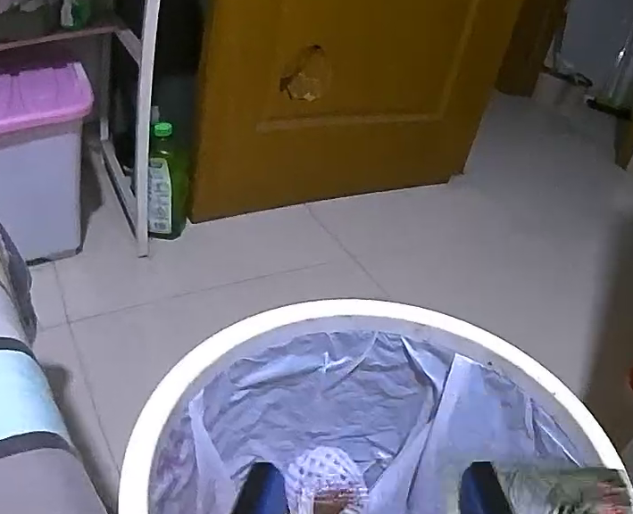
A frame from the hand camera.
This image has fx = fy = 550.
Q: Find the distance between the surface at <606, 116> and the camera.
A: 2958 millimetres
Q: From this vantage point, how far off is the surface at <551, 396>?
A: 275 millimetres
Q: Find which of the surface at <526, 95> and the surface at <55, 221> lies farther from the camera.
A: the surface at <526, 95>
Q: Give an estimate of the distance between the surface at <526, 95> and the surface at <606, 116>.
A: 693 millimetres
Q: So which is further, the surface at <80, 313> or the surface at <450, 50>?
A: the surface at <450, 50>
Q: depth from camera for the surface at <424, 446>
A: 330 millimetres
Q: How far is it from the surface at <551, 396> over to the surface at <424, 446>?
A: 93 millimetres
